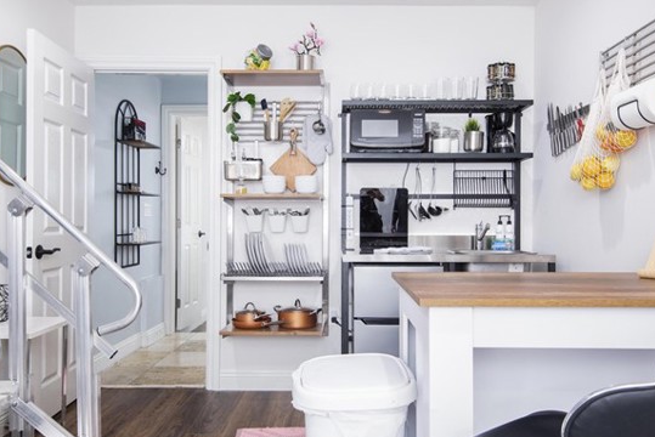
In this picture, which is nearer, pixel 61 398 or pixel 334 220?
pixel 61 398

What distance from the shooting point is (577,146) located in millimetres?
2952

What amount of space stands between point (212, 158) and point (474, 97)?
177cm

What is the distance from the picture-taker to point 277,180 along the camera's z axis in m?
3.60

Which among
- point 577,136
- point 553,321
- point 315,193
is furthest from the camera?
point 315,193

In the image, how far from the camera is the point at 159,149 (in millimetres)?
5496

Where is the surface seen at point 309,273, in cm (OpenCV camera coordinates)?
(-12, 38, 368)

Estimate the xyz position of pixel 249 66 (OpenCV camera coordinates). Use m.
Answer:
(-0.49, -0.97, 3.63)

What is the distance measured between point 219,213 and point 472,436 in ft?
8.98

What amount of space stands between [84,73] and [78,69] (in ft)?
0.27

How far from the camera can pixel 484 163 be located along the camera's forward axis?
3.76 m

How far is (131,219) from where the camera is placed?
4928 mm

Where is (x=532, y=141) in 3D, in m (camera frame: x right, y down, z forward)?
(1.38, -0.51, 3.71)

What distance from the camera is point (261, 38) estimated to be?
379 cm

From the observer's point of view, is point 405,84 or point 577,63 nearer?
point 577,63

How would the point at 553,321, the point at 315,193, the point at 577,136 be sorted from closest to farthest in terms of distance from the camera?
the point at 553,321, the point at 577,136, the point at 315,193

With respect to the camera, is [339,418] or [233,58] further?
[233,58]

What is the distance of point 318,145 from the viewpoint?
146 inches

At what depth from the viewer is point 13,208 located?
7.34 feet

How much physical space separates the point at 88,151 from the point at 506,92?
2704 mm

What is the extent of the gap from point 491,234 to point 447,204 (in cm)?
35

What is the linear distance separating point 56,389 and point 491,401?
2681 millimetres

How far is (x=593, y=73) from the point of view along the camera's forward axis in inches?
112
